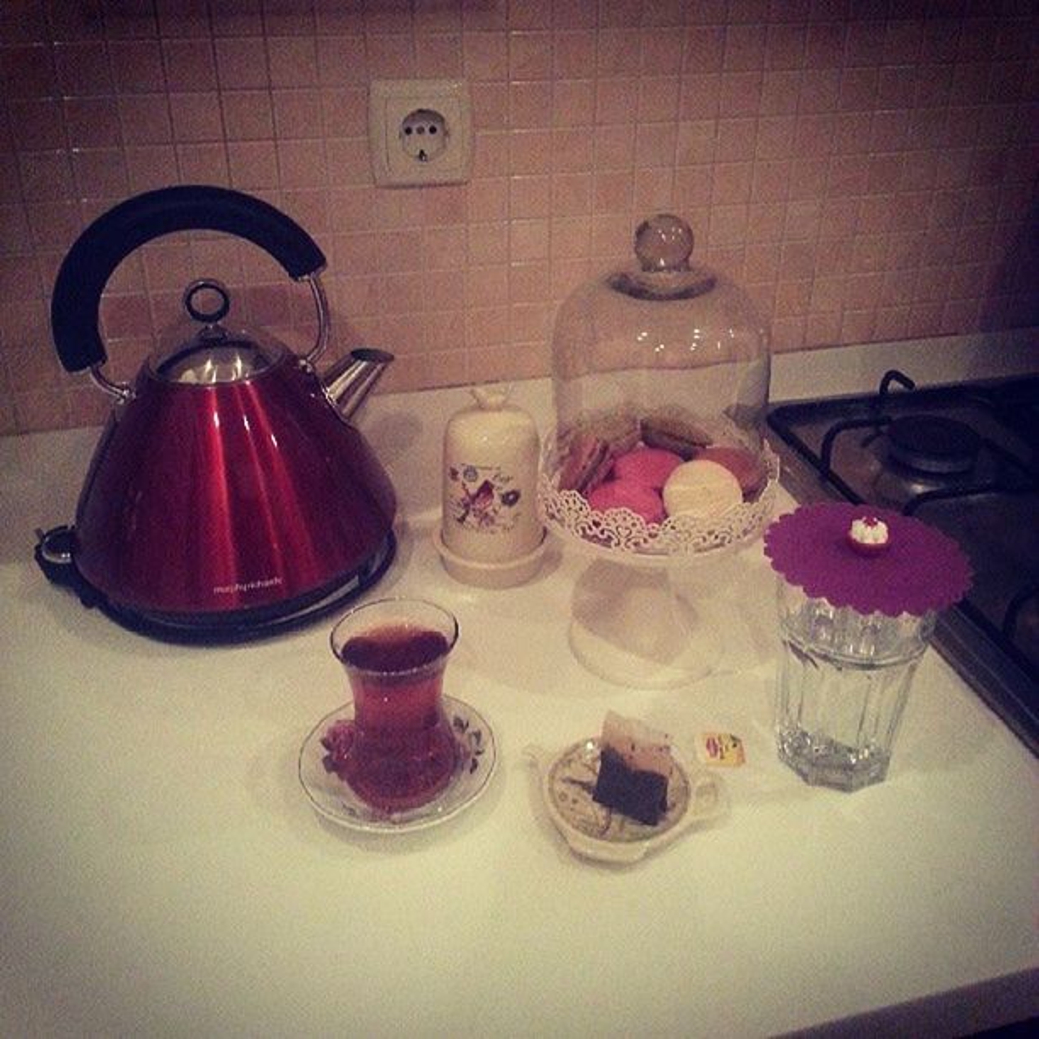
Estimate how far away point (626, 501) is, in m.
0.784
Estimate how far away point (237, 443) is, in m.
0.797
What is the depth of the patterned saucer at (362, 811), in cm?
70.1
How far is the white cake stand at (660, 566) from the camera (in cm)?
82.6
